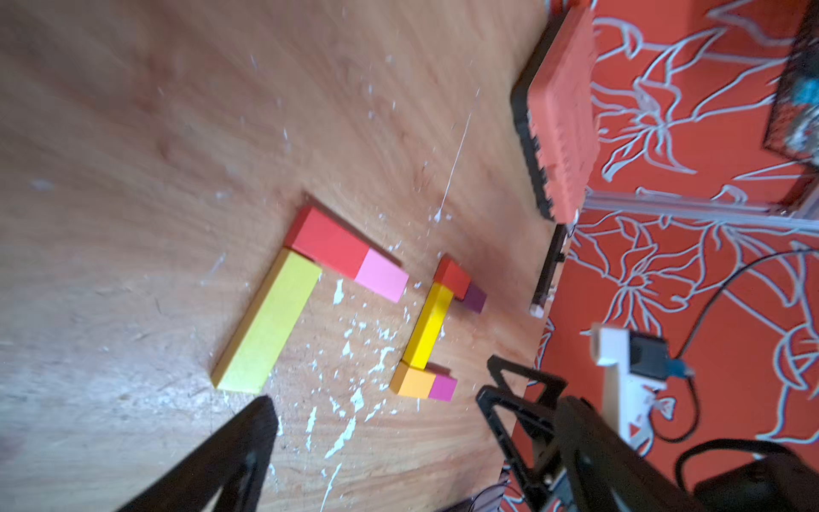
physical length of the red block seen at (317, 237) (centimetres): 6
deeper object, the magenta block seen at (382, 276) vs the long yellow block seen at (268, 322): magenta block
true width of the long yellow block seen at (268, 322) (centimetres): 3
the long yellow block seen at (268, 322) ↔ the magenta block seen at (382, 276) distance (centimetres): 10
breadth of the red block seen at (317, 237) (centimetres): 3
